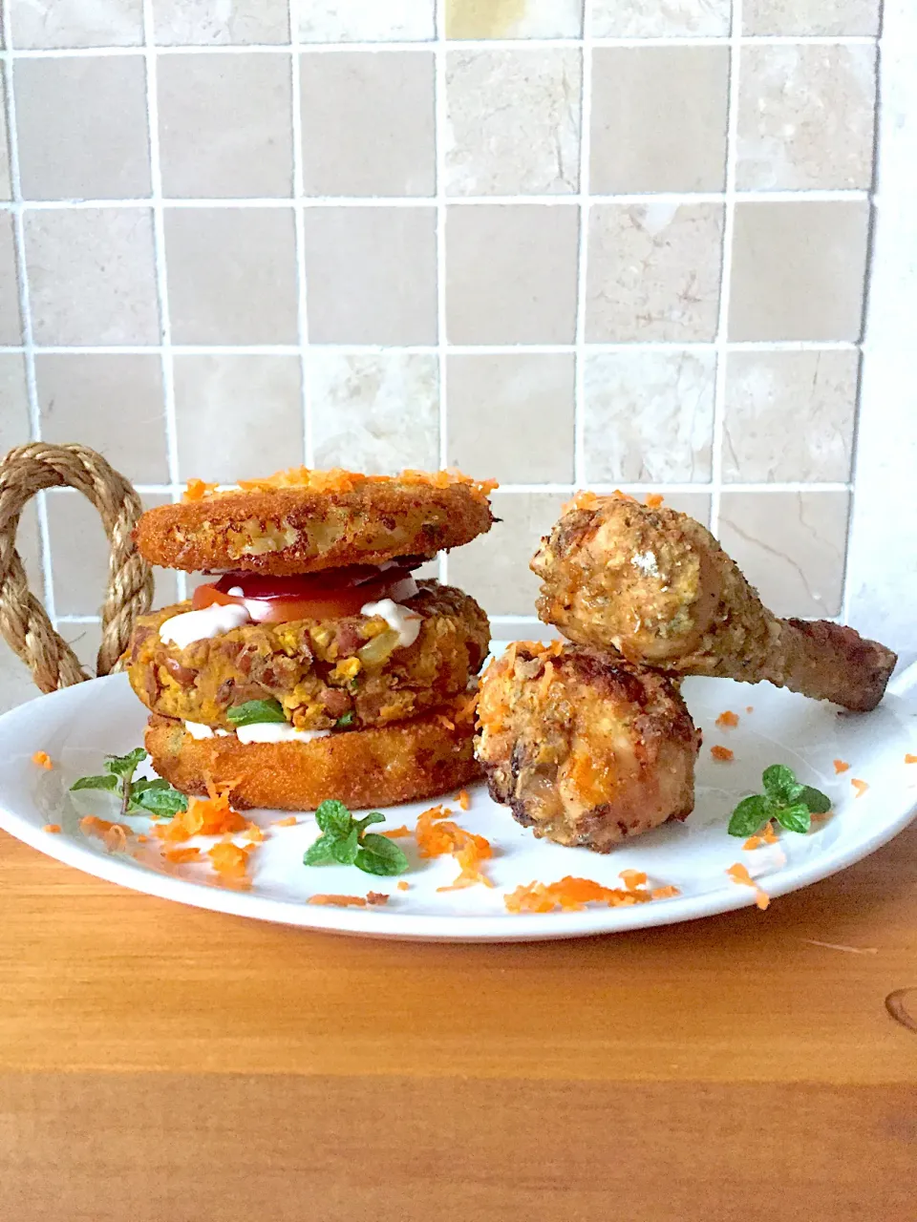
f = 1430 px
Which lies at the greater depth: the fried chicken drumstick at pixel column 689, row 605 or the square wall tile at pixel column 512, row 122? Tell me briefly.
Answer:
The square wall tile is farther.
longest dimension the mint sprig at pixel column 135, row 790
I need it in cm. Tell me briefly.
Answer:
Roughly 3.0 centimetres at its longest.
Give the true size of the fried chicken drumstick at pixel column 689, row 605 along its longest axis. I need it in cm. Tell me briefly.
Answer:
Approximately 9.2 centimetres.
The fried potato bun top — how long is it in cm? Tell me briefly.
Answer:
I'd put the fried potato bun top at 9.2 centimetres.
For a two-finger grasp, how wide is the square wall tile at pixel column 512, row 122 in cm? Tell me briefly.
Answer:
roughly 5.1 centimetres
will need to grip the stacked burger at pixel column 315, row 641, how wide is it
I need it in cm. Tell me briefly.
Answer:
The stacked burger at pixel column 315, row 641: about 10.8 centimetres.
